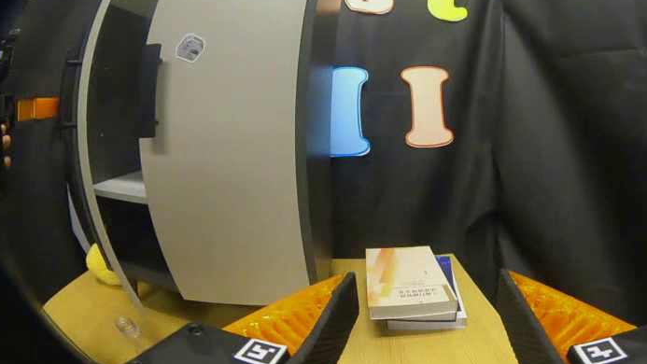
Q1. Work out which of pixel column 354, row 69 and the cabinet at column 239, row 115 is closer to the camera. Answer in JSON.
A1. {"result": "cabinet at column 239, row 115"}

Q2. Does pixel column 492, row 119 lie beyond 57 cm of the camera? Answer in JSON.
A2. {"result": true}

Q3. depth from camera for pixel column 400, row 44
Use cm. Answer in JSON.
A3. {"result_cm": 85.0}

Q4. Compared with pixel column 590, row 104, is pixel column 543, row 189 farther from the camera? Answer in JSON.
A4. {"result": true}

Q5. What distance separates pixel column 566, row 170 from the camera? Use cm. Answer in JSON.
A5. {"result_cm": 60.9}

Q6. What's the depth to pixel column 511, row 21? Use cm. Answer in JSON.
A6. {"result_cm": 75.2}

